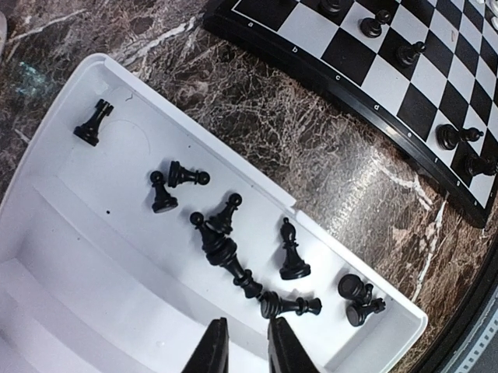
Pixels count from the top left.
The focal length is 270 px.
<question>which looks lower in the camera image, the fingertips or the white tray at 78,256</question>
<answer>The fingertips.</answer>
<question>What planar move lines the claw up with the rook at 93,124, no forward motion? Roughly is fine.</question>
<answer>Left 9 cm / up 6 cm.</answer>
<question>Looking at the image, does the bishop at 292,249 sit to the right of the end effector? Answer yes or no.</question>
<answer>Yes.</answer>
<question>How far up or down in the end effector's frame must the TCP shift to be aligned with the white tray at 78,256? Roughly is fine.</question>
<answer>Down 2 cm.</answer>
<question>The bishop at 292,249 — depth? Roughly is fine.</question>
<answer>~16 cm.</answer>
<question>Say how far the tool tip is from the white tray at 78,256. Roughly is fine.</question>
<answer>~13 cm.</answer>
